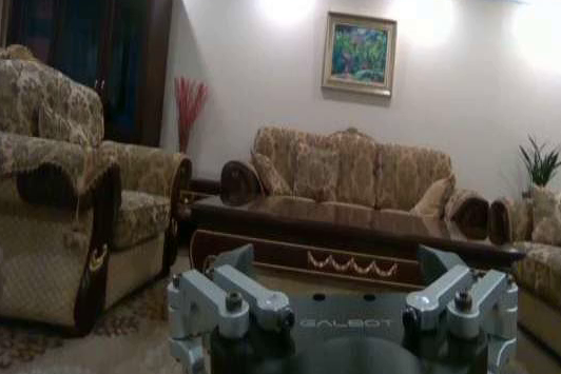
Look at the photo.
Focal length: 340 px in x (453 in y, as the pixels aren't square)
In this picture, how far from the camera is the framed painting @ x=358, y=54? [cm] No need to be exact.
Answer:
379 centimetres
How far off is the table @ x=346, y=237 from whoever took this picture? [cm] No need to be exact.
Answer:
170 centimetres
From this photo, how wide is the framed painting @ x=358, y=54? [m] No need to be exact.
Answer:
0.77 metres
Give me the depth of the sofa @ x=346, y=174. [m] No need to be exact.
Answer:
3.41 metres
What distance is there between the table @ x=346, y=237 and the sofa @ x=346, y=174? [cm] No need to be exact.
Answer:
172 centimetres
